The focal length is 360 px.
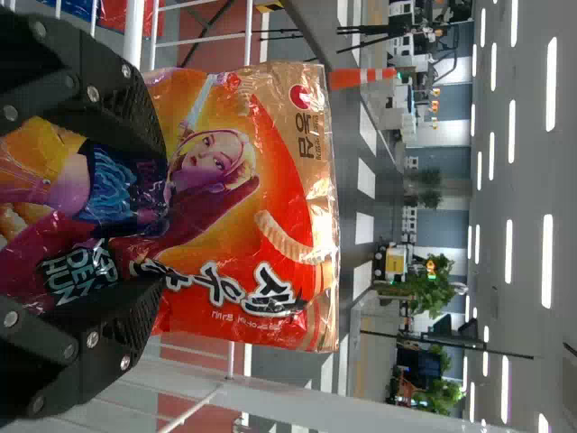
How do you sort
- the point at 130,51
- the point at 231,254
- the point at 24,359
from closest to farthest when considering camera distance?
the point at 24,359 < the point at 231,254 < the point at 130,51

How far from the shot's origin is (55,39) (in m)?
0.097

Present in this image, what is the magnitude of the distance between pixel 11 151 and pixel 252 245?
0.103m

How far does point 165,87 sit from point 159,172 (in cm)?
4.0

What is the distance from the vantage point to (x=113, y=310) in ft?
0.400

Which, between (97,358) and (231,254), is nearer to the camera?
(97,358)

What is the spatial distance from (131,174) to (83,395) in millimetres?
88

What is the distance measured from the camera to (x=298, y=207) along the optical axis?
16.2cm

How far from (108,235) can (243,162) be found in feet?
0.219

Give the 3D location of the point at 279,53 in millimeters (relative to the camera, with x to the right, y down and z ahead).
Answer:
(-99, -1271, 2792)

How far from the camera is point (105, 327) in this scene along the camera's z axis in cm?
11.5

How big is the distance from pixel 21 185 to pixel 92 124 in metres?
0.043

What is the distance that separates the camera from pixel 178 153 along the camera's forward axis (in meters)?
0.169

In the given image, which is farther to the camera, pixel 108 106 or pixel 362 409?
pixel 362 409

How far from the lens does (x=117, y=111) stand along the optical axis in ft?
0.418

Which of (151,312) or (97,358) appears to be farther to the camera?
(151,312)

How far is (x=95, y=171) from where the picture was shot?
0.488 feet

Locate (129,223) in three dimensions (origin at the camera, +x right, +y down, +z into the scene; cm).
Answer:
(-7.1, 0.4, 15.3)

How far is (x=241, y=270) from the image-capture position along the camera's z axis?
0.511 feet

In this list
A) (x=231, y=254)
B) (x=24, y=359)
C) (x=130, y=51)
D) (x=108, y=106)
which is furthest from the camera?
(x=130, y=51)

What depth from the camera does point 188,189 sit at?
0.556 feet

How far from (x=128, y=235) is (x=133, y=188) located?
0.069 feet

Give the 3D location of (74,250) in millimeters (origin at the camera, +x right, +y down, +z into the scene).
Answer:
(-92, 15, 148)
